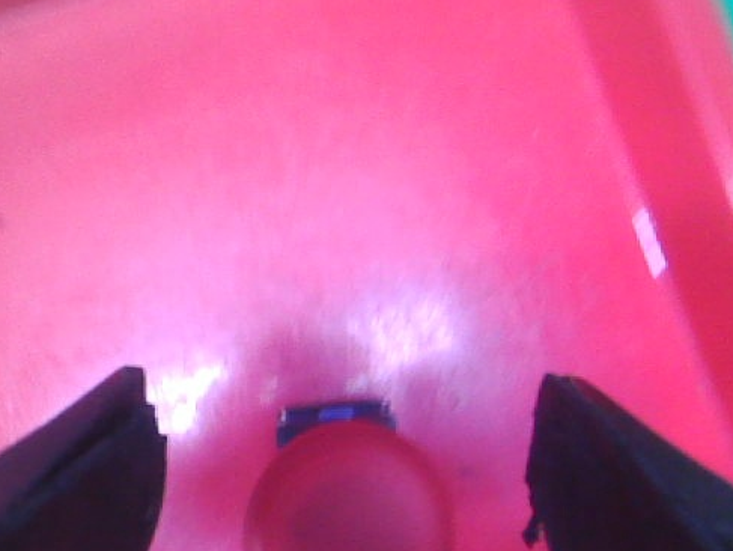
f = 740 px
From the viewpoint of this photo, the point at (x=578, y=401) is 101mm away.
From the lens, the point at (x=334, y=92) is about 214mm away.
The distance from the camera to the point at (x=536, y=131) is 216mm.
The vector from the point at (x=536, y=131) to the point at (x=431, y=107) has a length of 32mm.
Seen from the camera, the point at (x=614, y=291) lies at a depth of 213mm.
The distance of the point at (x=360, y=256) from the point at (x=578, y=401) is about 115mm.
